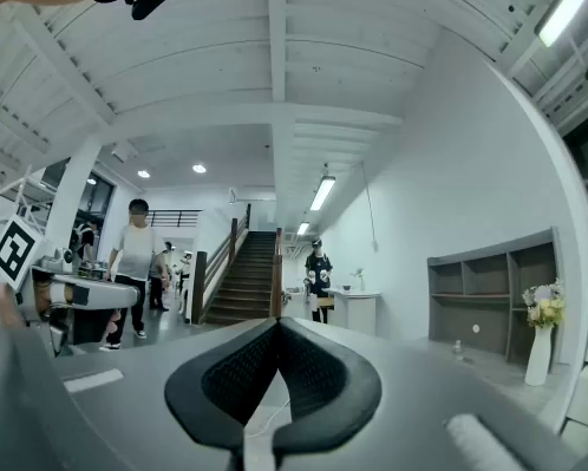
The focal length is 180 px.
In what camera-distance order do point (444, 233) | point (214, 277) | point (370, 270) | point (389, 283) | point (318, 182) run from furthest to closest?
point (214, 277) → point (318, 182) → point (370, 270) → point (389, 283) → point (444, 233)

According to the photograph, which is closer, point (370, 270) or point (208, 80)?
point (208, 80)

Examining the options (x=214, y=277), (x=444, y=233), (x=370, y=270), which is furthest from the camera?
(x=214, y=277)

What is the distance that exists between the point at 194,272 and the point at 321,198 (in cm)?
257.7

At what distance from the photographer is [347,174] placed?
2936mm

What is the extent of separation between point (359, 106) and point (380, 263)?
68.31 inches

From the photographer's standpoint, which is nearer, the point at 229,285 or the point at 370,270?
the point at 370,270

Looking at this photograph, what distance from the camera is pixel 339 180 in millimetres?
3124

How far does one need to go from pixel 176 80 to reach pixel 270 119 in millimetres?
1027

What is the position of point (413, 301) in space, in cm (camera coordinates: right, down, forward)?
(108.9, 59.7, 142.3)

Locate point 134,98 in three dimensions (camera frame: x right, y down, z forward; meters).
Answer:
(-1.689, -1.482, 1.181)

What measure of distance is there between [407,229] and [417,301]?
66.7 cm

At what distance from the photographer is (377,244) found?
216.5 cm

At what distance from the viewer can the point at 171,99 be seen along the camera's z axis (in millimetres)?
1343

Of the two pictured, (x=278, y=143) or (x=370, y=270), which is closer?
(x=278, y=143)

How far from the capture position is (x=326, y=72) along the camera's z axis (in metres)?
1.25

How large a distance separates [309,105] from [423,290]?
74.93 inches

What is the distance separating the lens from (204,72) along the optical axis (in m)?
1.15

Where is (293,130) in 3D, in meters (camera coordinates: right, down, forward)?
(0.007, -1.108, 1.718)

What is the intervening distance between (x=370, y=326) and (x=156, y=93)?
324.1cm

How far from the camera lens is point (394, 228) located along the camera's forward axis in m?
1.80

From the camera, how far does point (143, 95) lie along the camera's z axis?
1.18 metres

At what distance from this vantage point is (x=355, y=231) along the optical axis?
2.82 metres
